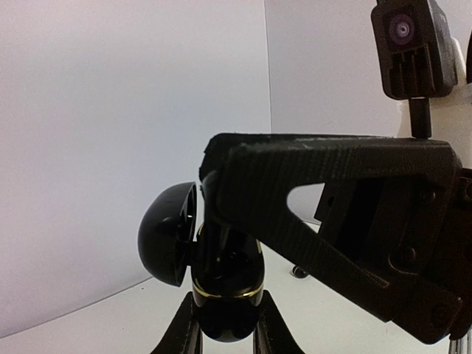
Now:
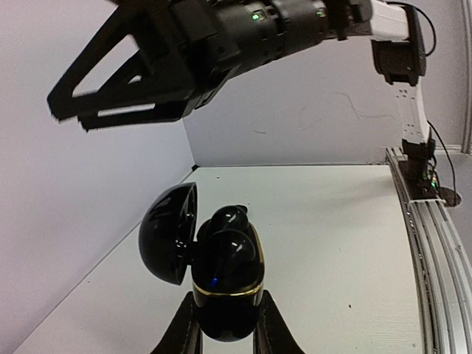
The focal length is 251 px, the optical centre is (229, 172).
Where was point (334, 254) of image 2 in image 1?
[380, 333]
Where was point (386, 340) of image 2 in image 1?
out of view
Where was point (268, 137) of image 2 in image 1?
hidden
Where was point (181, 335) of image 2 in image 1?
on the gripper
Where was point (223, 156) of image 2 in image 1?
[300, 210]
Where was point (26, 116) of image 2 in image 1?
[132, 124]
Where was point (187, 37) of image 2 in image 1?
moved
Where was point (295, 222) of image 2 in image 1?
hidden
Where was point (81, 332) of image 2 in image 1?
[121, 332]
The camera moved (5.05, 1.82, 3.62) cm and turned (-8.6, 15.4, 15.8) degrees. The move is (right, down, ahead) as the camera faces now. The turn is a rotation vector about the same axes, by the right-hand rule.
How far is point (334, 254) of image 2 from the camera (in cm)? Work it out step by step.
Match in image 1: (380, 333)
Lens distortion: too large to triangulate
Depth by eye ≈ 44.7 cm
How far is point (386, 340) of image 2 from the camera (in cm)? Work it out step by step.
Match in image 1: out of view, so can't triangulate
Depth by eye ≈ 25.8 cm
